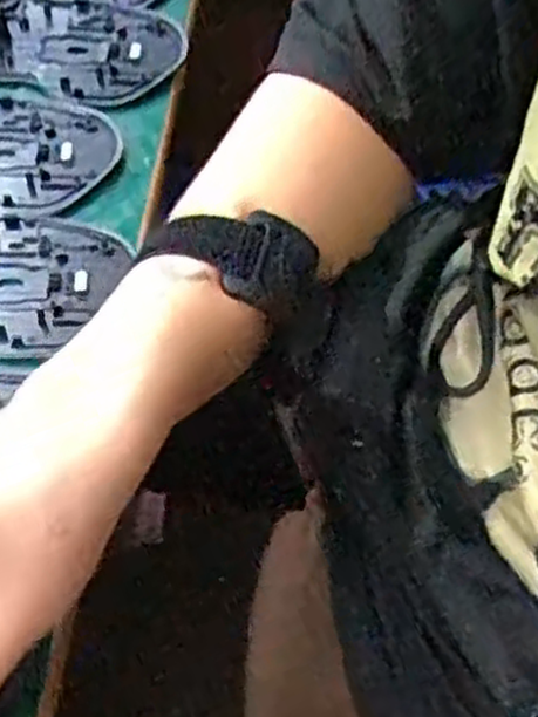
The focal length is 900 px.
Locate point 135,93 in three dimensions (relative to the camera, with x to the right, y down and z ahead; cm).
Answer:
(-6.7, -13.0, 45.0)

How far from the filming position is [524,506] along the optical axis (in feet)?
1.237

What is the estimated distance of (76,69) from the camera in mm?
457

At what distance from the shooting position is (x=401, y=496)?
17.15 inches

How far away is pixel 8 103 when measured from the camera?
1.442 feet

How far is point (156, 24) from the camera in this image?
1.573ft

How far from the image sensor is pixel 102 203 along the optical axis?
40.7 cm

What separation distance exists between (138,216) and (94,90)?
89 mm

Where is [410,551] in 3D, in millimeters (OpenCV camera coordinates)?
(65, 91, 430)

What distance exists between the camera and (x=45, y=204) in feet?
1.320

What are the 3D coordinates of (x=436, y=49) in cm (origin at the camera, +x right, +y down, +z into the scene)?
(5.6, -10.5, 33.2)

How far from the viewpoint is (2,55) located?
45.9cm

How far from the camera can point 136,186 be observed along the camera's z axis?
16.36 inches
